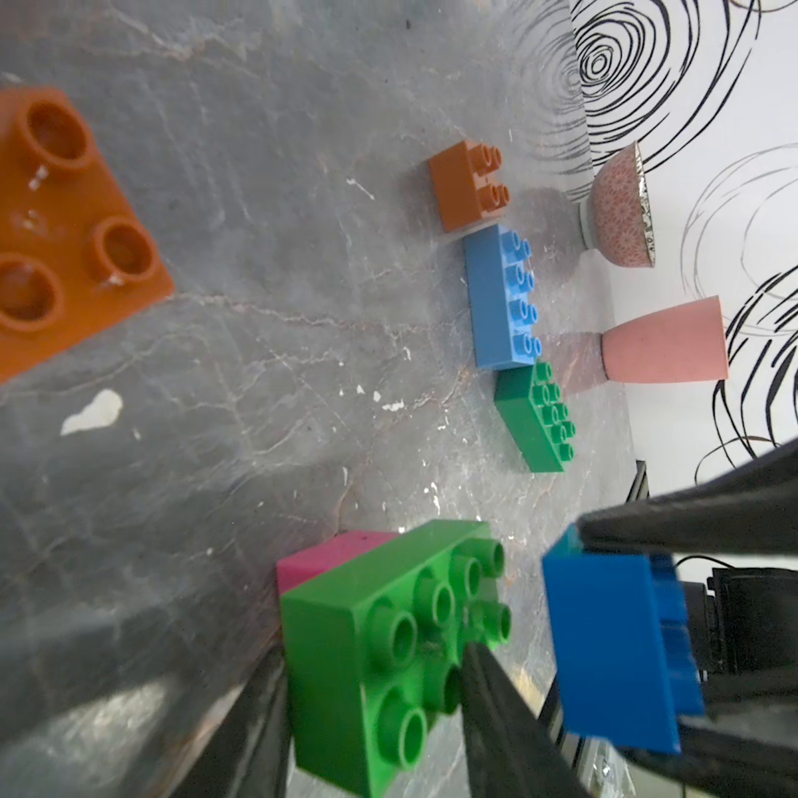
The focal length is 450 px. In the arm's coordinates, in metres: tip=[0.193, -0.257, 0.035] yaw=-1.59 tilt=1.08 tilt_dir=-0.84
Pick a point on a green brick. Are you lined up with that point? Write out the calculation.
Green brick: pixel (348, 607)
Going straight down, the gripper lands at: (374, 656)
Offset right in the image ≈ -0.019 m
Offset up in the image ≈ 0.015 m
Image right, in the arm's axes = (cos(yaw), sin(yaw)) = (cos(-1.59), sin(-1.59)) = (-0.019, -1.000)
Image up, in the arm's axes = (-sin(yaw), cos(yaw)) = (1.000, -0.019)
Move = offset right × image right + offset up × image up = -0.019 × (-0.019, -1.000) + 0.015 × (1.000, -0.019) = (0.015, 0.019) m
Goal = tip + move = (0.193, -0.257) + (0.015, 0.019) = (0.208, -0.238) m
Length of the move = √(0.015² + 0.019²) = 0.024 m
Lined up (within 0.02 m)? 0.024 ≥ 0.02, so no
